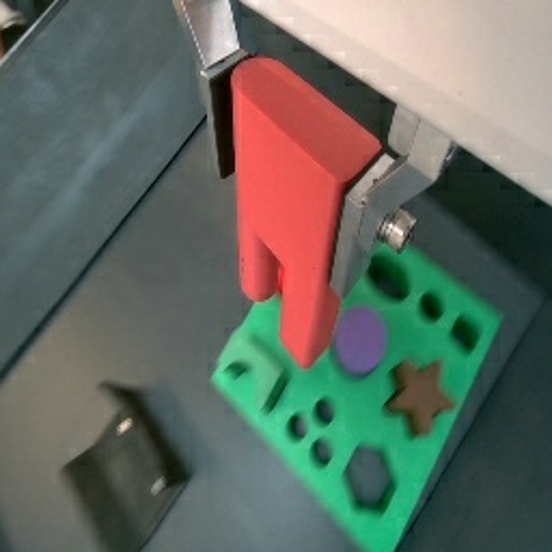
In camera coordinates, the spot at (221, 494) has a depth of 40.9 cm.
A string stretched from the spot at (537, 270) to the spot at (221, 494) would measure 42.6 cm.
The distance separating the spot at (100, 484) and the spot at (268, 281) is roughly 36.8 cm.
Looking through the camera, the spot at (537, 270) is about 38.9 cm away.
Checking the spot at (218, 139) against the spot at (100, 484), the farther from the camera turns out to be the spot at (100, 484).
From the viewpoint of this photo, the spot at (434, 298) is 38.3 cm away.
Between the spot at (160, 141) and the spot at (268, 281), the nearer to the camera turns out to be the spot at (268, 281).
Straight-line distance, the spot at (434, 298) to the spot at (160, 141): 42.6 cm.
